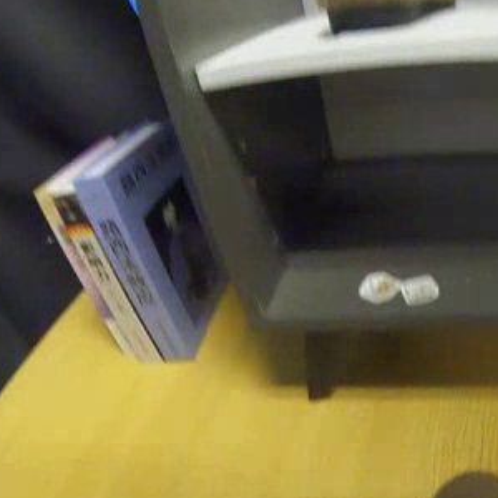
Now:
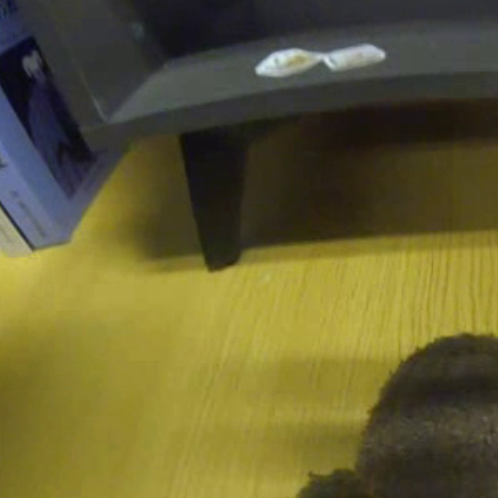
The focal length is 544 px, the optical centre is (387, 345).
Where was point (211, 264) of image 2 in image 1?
[312, 396]
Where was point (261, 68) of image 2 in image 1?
[362, 291]
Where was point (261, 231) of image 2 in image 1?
[348, 373]
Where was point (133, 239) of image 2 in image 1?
[248, 366]
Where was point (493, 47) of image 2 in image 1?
out of view
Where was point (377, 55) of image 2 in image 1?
[434, 290]
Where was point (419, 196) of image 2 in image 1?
[455, 360]
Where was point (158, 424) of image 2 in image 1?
out of view
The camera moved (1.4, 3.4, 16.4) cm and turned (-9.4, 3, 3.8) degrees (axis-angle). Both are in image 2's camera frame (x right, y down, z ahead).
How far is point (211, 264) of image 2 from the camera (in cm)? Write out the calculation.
Same point in image 1: (312, 396)
Lens distortion: too large to triangulate
Estimated depth ≈ 28.6 cm
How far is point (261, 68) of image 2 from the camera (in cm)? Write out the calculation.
Same point in image 1: (362, 291)
Lens distortion: too large to triangulate
Estimated depth ≈ 21.0 cm
